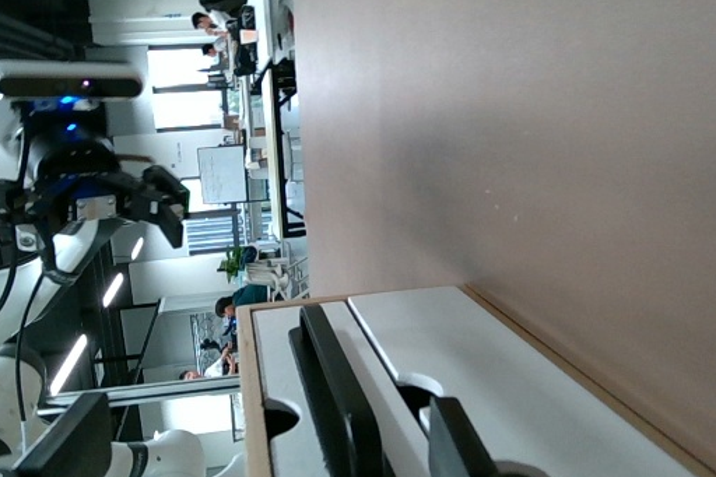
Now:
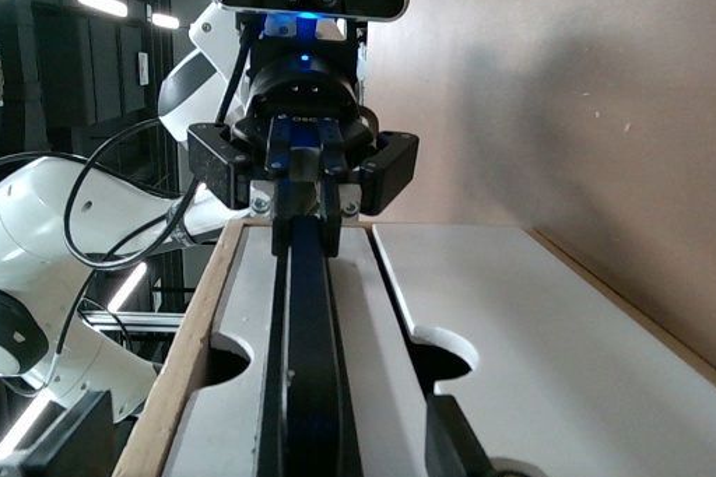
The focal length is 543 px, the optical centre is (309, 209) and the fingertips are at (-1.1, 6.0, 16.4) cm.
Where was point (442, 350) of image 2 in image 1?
[418, 388]
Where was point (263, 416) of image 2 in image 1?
[323, 446]
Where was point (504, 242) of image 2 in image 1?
[445, 300]
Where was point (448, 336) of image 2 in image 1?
[421, 378]
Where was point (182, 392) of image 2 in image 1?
[265, 440]
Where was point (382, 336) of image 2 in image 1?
[379, 383]
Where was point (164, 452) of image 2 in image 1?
[271, 476]
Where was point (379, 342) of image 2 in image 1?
[378, 387]
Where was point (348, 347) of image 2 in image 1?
[367, 393]
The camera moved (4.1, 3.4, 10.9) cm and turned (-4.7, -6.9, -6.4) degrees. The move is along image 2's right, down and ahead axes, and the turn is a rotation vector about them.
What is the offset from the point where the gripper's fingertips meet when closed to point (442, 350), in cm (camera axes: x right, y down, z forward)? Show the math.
In image 1: (418, 388)
Lens distortion: small
Without the rotation = (418, 388) rotated by (4.7, 6.9, 6.4) degrees = (466, 359)
Disparity in x = 466 - 442 = 24 px
Pixels from centre = 466 - 309 = 157 px
Depth = (focal length · move right - pixels from centre · move ahead) / disparity = (543 · 4.1 - 157 · 10.9) / 24 = (2226.3 - 1711.3) / 24 = 515 / 24 = 21.5 cm
Right of the camera = (x - centre x) · depth / focal length = (442 - 309) · 21.5 / 543 = 5.3 cm
Down from the camera = (y - centre y) · depth / focal length = (350 - 209) · 21.5 / 543 = 5.6 cm
Offset = (right, down, depth) - fingertips = (5.3, 5.6, 21.5) - (-1.1, 6.0, 16.4) = (6.4, -0.4, 5.1) cm
Between the fingers? no
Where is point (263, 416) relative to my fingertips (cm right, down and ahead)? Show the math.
In image 1: (323, 446)
Lens distortion: small
Without the rotation = (323, 446) rotated by (4.7, 6.9, 6.4) degrees = (364, 400)
Disparity in x = 364 - 263 = 101 px
Pixels from centre = 364 - 309 = 55 px
Depth = (focal length · move right - pixels from centre · move ahead) / disparity = (543 · 4.1 - 55 · 10.9) / 101 = (2226.3 - 599.5) / 101 = 1626.8 / 101 = 16.1 cm
Right of the camera = (x - centre x) · depth / focal length = (263 - 309) · 16.1 / 543 = -1.4 cm
Down from the camera = (y - centre y) · depth / focal length = (416 - 209) · 16.1 / 543 = 6.1 cm
Offset = (right, down, depth) - fingertips = (-1.4, 6.1, 16.1) - (-1.1, 6.0, 16.4) = (-0.3, 0.1, -0.3) cm
Between the fingers? yes
